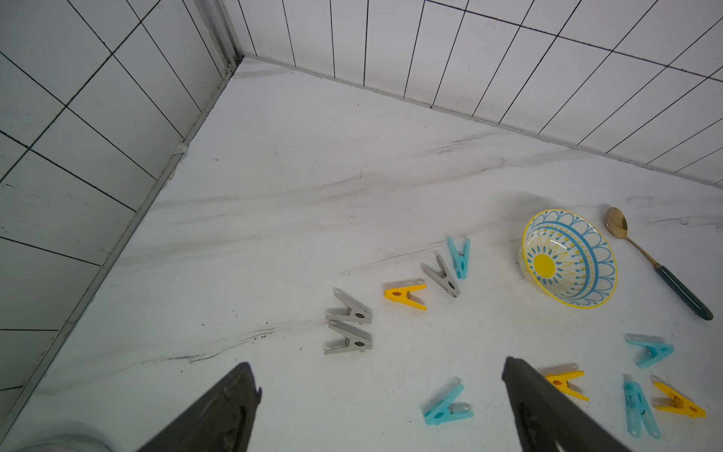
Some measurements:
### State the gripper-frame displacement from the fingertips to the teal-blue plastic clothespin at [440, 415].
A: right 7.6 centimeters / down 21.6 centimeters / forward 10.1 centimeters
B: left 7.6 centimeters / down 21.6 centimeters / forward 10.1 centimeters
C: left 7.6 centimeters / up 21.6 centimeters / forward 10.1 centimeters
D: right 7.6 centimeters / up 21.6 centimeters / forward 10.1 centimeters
A

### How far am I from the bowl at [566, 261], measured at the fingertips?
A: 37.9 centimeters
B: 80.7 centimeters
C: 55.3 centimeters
A

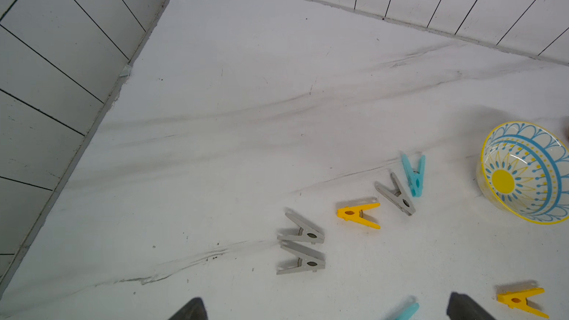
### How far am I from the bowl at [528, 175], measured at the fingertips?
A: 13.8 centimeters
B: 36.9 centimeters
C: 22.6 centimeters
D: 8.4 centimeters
B

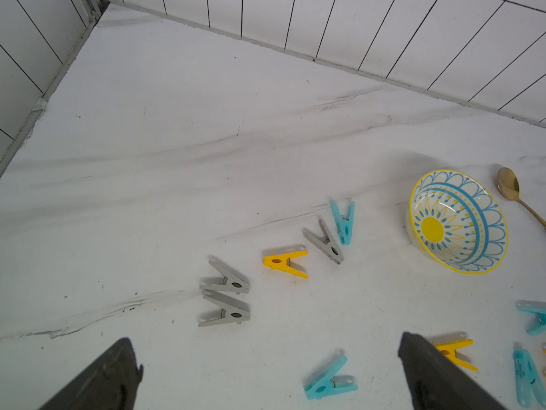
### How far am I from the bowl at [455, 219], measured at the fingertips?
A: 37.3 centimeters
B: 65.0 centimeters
A

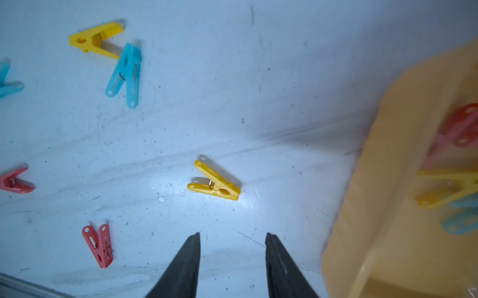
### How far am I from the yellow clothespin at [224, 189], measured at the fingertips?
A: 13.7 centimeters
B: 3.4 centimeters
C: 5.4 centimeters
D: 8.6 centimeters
D

